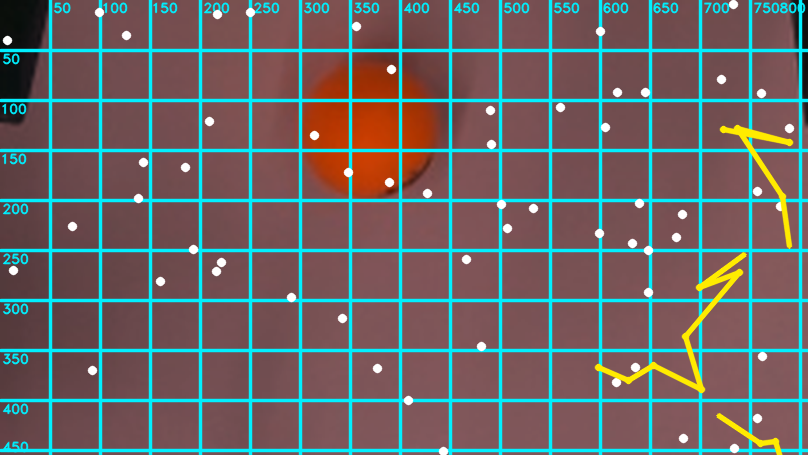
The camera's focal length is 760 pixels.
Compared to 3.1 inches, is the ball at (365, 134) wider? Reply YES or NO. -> NO
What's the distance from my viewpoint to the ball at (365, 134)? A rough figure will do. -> 8 inches
